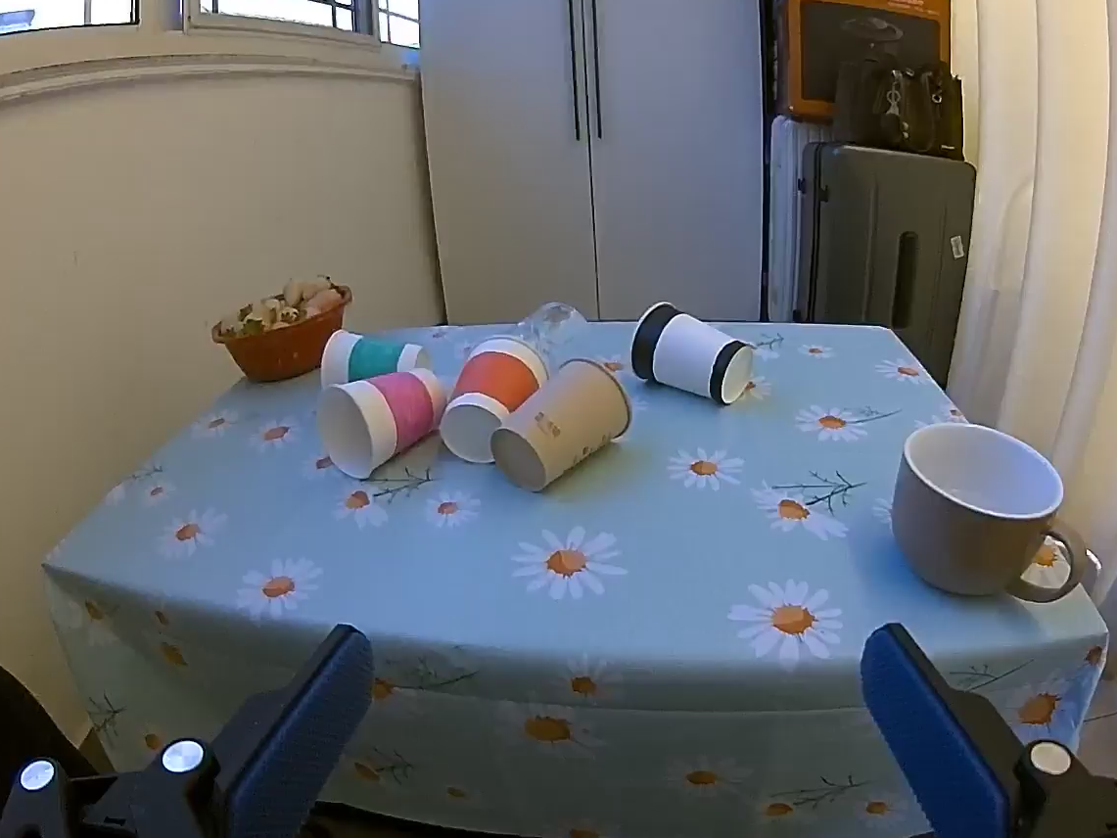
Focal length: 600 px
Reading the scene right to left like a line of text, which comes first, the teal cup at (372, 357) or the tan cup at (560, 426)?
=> the tan cup
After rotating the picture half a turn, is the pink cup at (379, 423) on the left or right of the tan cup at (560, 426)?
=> right
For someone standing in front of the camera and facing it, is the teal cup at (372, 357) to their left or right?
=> right
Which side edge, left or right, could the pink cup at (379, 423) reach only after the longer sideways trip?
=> right
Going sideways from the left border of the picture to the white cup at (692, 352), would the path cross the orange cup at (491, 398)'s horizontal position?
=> yes
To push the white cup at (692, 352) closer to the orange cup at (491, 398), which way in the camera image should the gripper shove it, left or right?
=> left
